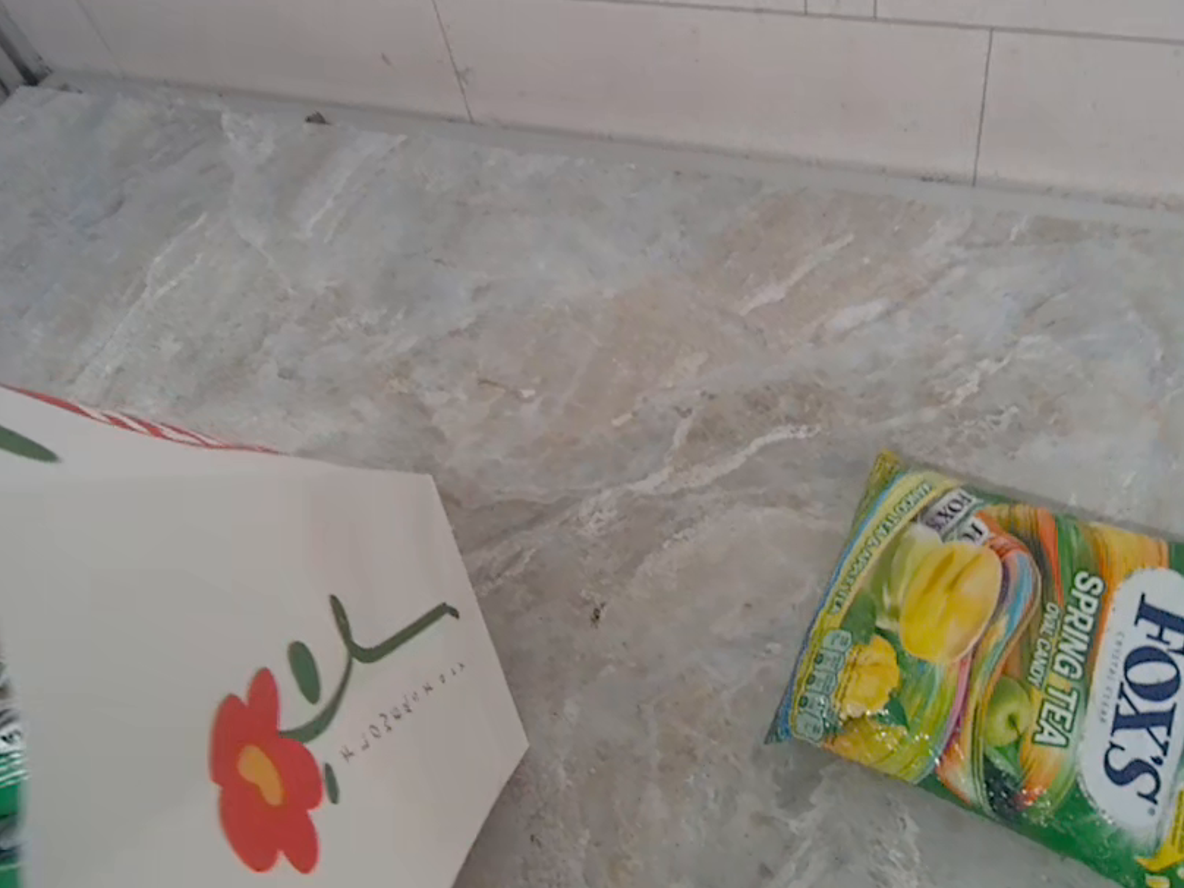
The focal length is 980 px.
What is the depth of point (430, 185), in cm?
60.2
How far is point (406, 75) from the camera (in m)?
0.66
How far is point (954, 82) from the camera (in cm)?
52.6
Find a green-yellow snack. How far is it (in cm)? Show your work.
Pixel: (1035, 663)
Endpoints: (1008, 823), (1121, 527)
Apparent size = sqrt((1121 - 1008)^2 + (823 - 527)^2) = 317 px
Real size ≈ 11.9 cm
Depth = focal length * real size / apparent size = 980 * 11.9 / 317 = 36.8 cm
